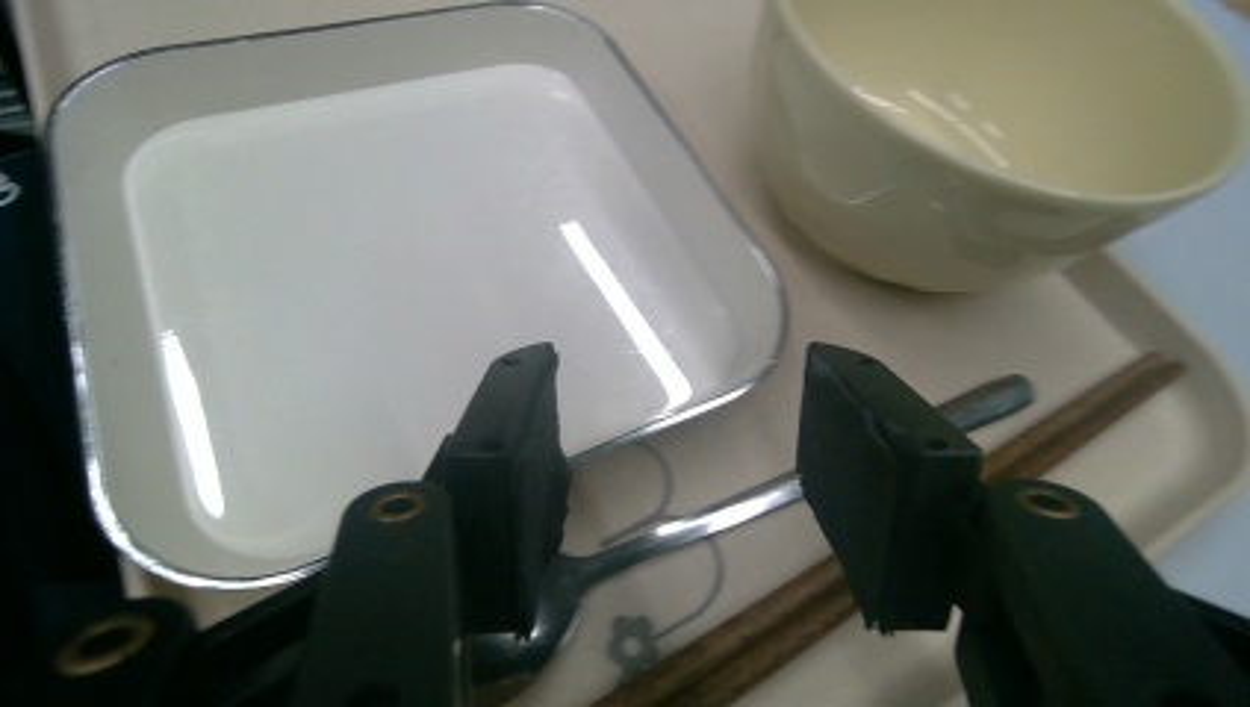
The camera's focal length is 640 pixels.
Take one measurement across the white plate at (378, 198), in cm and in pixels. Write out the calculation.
Physical span ≈ 17.2 cm
Edges: (76, 335), (754, 243)
Span in the image = sqrt((754 - 76)^2 + (335 - 243)^2) = 684 px
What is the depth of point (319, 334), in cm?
15.9
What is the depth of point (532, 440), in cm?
8.1
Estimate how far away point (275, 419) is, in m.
0.147
